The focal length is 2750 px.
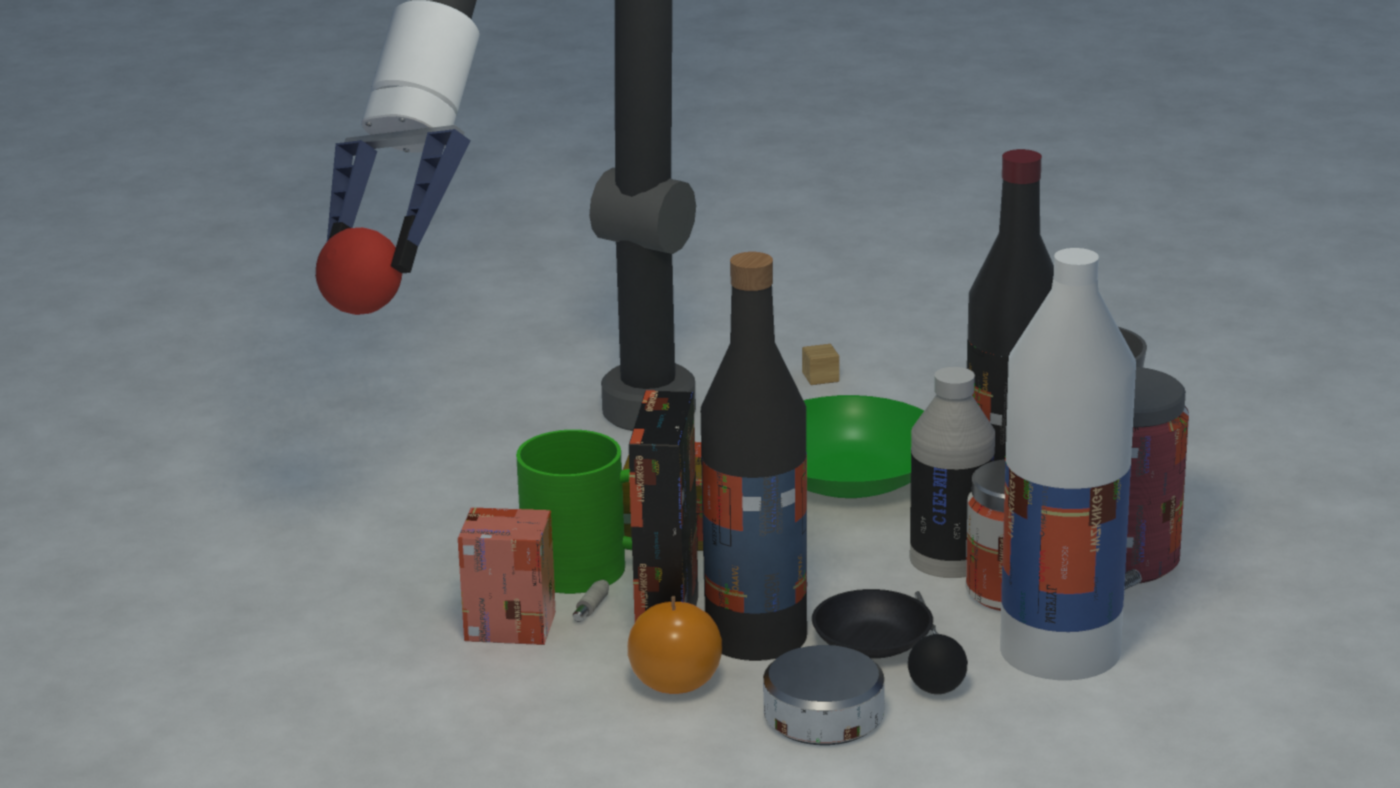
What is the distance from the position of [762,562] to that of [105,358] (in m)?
0.81

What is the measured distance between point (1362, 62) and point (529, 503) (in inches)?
59.50

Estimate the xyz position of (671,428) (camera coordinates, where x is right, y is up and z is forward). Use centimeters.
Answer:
(-2.0, -2.5, 196.8)

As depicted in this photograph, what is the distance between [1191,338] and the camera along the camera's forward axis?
251.2 cm

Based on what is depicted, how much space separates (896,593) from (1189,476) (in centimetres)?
33.9

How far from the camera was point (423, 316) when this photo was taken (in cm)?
259.2

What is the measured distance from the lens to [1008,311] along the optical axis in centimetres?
210.9

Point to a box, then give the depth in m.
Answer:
(507, 575), 2.015 m

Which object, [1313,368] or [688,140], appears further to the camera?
[688,140]

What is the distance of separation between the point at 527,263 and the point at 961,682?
0.89 meters

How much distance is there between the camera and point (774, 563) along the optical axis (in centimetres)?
197.9

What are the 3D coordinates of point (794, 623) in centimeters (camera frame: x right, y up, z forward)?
(6.9, -16.8, 201.2)

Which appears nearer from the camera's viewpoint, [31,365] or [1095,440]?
[1095,440]

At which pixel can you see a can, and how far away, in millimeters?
(823,695), 1900 millimeters

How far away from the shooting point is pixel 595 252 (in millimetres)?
2727

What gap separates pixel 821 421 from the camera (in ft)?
7.62

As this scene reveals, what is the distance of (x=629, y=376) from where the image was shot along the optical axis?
2.36 metres

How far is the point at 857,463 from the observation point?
7.507 ft
